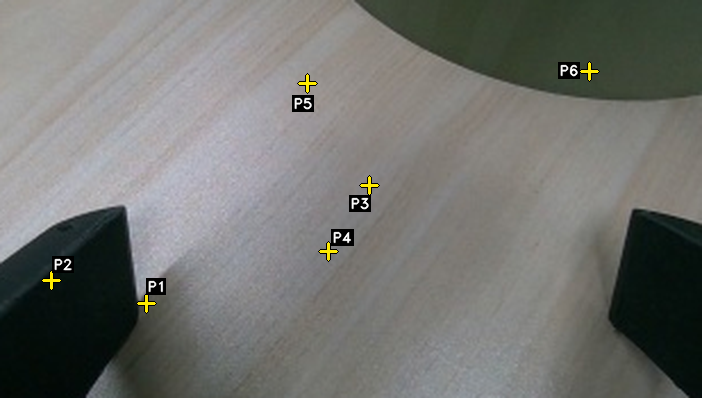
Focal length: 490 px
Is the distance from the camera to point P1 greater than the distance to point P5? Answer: No
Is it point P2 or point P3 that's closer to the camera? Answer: In the depth comparison of point P2 and point P3, the closer one is point P2.
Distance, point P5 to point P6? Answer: The vector from point P5 to point P6 has a length of 6.7 cm.
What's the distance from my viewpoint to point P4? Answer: Relative to the camera, point P4 sits at a depth of 10.4 cm.
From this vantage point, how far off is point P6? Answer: Looking through the camera, point P6 is about 11.7 cm away.
